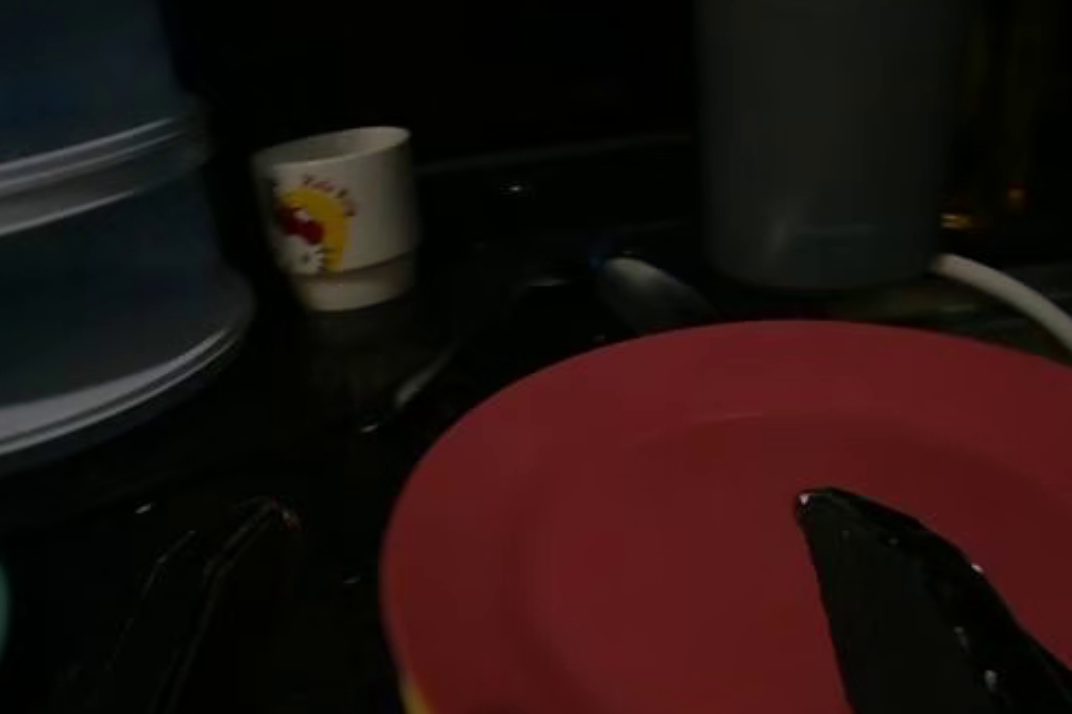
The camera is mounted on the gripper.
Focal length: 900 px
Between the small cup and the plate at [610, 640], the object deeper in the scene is the small cup.
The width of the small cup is 7.8 cm.
